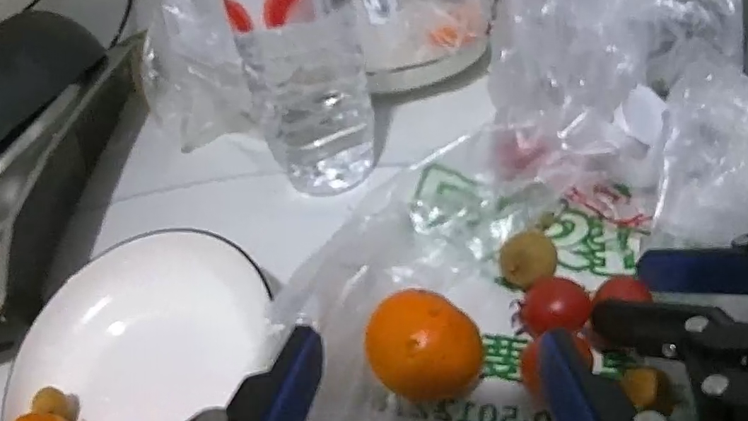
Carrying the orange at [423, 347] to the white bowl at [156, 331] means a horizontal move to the left in the frame.
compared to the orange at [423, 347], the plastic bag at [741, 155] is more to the right in this shot.
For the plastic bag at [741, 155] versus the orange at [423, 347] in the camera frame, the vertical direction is up.
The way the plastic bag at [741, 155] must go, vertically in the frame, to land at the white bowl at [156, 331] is down.
